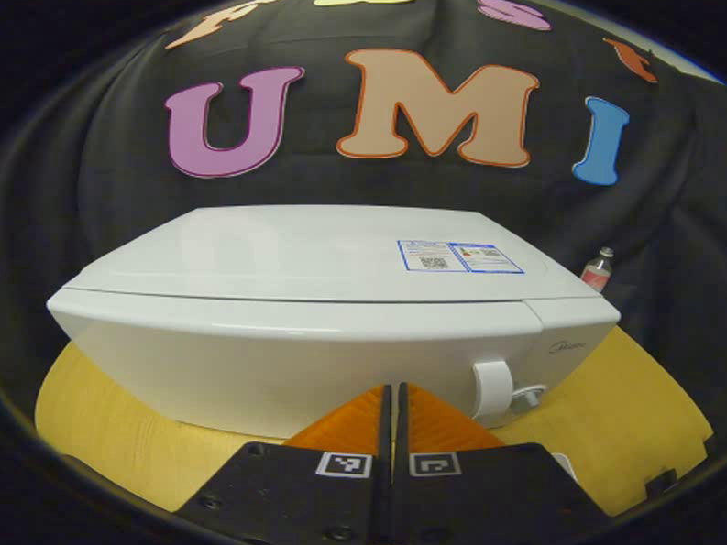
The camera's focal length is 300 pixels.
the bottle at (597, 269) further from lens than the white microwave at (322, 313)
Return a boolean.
true
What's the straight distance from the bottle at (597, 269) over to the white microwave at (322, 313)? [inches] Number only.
22.9
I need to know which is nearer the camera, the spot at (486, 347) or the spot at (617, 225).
spot at (486, 347)
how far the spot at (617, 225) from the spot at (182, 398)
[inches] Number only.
30.4
